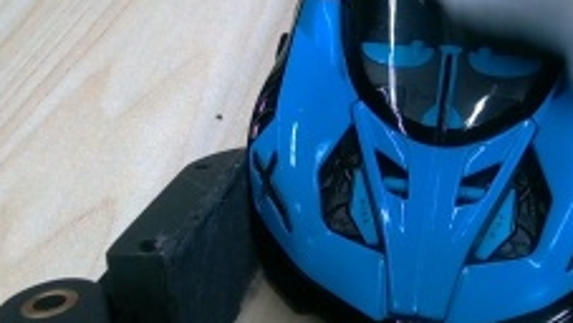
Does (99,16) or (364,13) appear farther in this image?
(99,16)

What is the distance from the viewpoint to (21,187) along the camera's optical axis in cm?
13.1

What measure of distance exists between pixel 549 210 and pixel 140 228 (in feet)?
0.177

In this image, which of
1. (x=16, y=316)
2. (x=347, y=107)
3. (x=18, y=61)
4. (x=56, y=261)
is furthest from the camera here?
(x=18, y=61)

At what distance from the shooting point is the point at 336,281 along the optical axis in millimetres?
78

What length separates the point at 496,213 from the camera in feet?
0.242

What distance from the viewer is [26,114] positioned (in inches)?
5.56

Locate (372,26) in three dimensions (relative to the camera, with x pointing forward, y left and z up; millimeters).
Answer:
(88, -14, 22)

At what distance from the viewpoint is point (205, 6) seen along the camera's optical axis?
14.8 centimetres

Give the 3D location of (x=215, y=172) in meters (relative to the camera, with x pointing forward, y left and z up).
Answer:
(0.085, 0.010, -0.002)

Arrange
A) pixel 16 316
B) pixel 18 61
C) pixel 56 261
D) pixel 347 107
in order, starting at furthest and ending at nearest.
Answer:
pixel 18 61 → pixel 56 261 → pixel 347 107 → pixel 16 316

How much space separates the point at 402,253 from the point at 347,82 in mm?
28

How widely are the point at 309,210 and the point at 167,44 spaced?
80mm

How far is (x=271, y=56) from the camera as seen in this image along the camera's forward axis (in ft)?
0.444

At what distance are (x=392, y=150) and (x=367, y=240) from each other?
0.014 metres

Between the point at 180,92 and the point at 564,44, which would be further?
the point at 180,92

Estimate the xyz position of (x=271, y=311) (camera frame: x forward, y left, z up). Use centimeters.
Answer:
(10.5, 0.2, -2.8)

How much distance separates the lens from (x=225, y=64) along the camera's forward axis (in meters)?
0.137

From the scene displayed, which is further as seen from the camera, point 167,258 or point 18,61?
point 18,61

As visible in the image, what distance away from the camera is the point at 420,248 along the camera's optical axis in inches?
2.94

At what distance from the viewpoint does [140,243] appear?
0.221 ft
